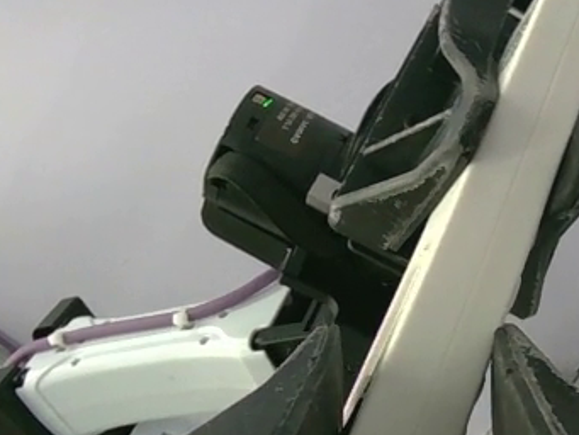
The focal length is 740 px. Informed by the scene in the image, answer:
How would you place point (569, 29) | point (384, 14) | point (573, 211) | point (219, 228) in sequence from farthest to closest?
point (384, 14)
point (219, 228)
point (569, 29)
point (573, 211)

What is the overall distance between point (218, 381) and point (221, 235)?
0.087 metres

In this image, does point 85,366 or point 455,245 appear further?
point 85,366

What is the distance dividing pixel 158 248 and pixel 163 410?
1.193ft

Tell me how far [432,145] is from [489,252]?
0.162 feet

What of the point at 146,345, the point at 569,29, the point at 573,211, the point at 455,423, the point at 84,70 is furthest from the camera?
the point at 84,70

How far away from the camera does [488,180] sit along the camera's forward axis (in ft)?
0.495

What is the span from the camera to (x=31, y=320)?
2.681 feet

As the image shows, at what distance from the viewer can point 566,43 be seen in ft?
0.564

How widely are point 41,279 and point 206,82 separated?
268 mm

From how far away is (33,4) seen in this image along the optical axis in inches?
29.06

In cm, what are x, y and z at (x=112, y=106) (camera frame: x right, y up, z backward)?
(-16.4, 10.5, -75.1)

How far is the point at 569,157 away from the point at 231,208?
0.647 feet

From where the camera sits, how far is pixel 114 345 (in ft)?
1.444

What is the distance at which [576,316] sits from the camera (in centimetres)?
73.6

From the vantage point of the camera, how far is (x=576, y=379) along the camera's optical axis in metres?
0.721

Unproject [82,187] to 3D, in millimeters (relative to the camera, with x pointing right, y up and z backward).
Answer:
(-198, 28, -775)

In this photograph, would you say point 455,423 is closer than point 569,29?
Yes

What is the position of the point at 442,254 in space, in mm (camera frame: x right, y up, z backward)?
(30, -7, -142)

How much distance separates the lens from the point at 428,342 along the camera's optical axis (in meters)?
0.133

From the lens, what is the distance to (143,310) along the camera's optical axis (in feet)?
2.618

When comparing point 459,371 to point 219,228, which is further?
point 219,228

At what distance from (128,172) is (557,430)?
0.708 metres
